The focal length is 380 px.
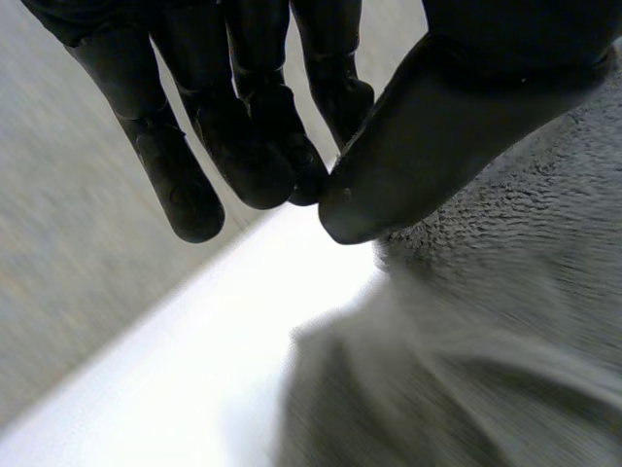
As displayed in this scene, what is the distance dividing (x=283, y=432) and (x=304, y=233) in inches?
12.30

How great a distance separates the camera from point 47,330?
530mm

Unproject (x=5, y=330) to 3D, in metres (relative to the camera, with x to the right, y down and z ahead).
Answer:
(-0.410, 0.125, 0.505)

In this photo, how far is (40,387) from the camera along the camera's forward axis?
532mm

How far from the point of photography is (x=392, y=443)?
219 millimetres

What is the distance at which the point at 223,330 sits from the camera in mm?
436

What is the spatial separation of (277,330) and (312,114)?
1.596 feet

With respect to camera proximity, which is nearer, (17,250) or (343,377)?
(343,377)

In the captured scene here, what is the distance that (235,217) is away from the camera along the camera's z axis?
671 millimetres

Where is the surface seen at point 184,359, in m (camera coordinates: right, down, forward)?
(-0.143, 0.138, 0.426)

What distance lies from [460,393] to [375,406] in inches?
2.16

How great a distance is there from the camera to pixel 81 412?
44.7cm

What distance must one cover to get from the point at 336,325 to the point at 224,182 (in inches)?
15.58

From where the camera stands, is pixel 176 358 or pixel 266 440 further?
pixel 176 358

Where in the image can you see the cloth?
(486, 341)

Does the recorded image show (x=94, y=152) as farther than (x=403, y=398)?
Yes

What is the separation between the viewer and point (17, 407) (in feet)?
1.704

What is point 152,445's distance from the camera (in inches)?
13.03
